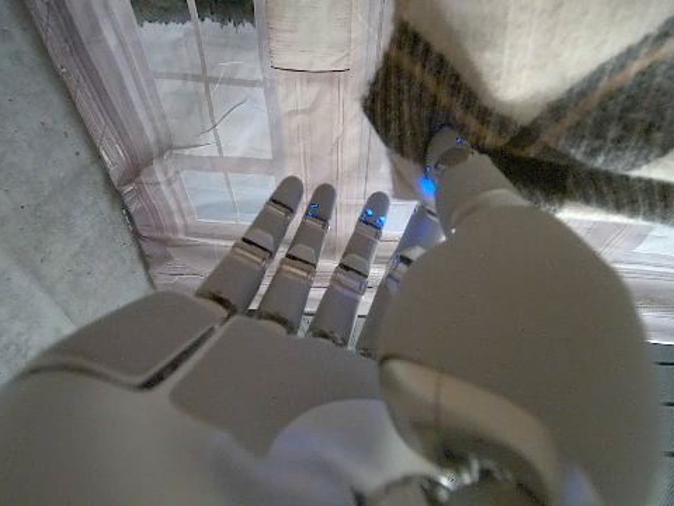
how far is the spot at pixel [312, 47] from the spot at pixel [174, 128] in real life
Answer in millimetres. 262 millimetres
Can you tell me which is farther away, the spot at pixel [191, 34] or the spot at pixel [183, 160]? The spot at pixel [183, 160]
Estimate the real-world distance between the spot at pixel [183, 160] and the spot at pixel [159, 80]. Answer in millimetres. 117 millimetres
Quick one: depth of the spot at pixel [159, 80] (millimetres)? 495 millimetres
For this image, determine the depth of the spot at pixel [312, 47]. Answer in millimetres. 445 millimetres
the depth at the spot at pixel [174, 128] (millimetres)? 536 millimetres
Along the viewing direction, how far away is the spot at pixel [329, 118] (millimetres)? 506 millimetres
